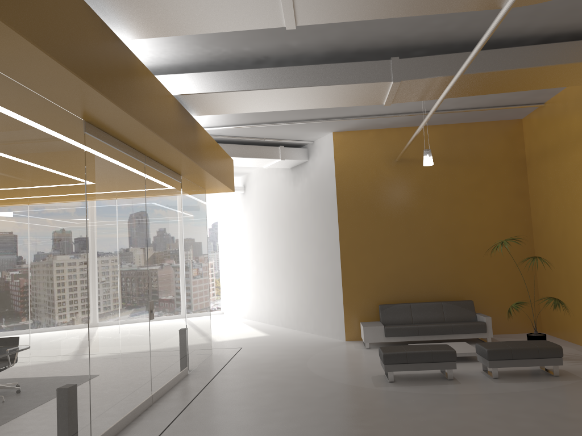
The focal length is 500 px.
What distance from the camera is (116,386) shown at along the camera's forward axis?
18.0 ft

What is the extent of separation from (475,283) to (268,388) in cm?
554

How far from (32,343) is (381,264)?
7809mm

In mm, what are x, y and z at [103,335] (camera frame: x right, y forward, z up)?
(-1956, 5248, -1228)

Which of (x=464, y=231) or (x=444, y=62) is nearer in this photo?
(x=444, y=62)

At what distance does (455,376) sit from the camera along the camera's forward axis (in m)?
7.15

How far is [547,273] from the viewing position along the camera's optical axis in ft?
32.7

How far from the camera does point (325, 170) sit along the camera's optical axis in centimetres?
1128

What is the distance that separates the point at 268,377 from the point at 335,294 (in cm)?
365

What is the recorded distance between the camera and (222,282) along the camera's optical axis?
1788 cm

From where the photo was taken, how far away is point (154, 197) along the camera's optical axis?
713 cm

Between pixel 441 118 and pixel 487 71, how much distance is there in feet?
13.0

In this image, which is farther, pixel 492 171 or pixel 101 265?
pixel 492 171

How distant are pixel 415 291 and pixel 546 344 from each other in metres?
3.77

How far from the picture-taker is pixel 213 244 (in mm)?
17938

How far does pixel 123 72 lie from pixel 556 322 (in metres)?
8.97

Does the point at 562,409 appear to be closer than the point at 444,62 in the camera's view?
Yes

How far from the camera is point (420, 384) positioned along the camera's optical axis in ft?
22.3

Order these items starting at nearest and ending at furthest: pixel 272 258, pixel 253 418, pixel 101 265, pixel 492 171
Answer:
1. pixel 101 265
2. pixel 253 418
3. pixel 492 171
4. pixel 272 258

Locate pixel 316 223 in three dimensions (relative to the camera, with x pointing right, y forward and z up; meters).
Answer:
(0.59, 11.70, -0.14)

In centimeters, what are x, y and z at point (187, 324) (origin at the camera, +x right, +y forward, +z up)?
(-171, 837, -177)

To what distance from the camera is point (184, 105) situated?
721 cm

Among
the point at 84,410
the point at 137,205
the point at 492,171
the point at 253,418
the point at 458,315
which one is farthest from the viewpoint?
the point at 492,171
